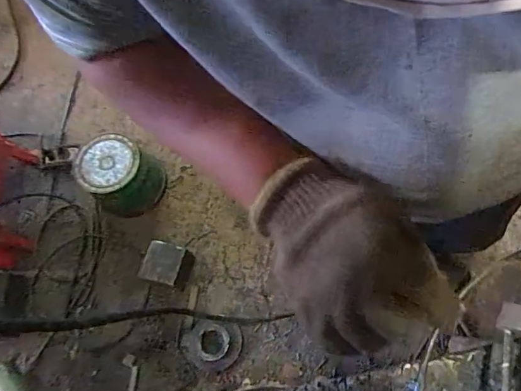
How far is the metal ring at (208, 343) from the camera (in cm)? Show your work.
Opposite edges: (180, 345), (243, 345)
Physical size ~ 16.0 cm
Size in the image = 243 - 180 = 63 px
Focal length ~ 440 px
Distance = focal length * physical size / size in the image = 440 * 16.0 / 63 = 111.7 cm
